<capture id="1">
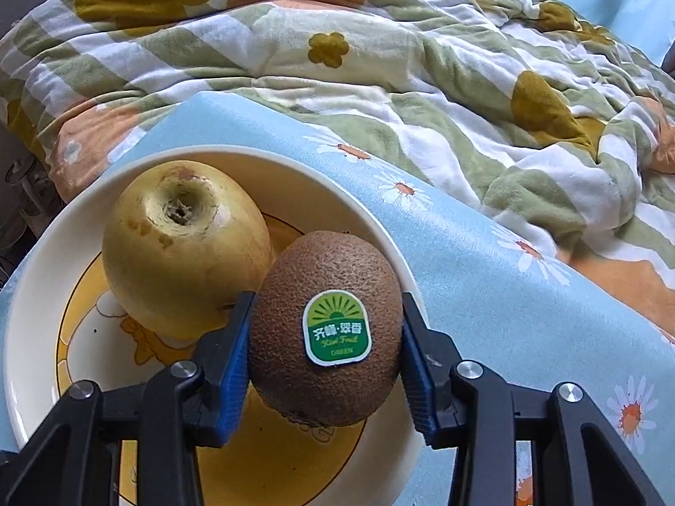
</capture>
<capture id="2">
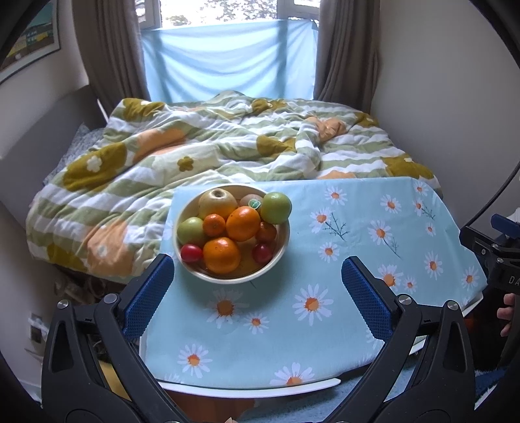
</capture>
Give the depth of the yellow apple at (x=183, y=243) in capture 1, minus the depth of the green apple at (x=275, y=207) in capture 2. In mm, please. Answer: -204 millimeters
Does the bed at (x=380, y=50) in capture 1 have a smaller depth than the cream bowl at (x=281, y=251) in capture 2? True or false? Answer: false
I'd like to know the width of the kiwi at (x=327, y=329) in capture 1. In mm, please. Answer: about 43 millimeters
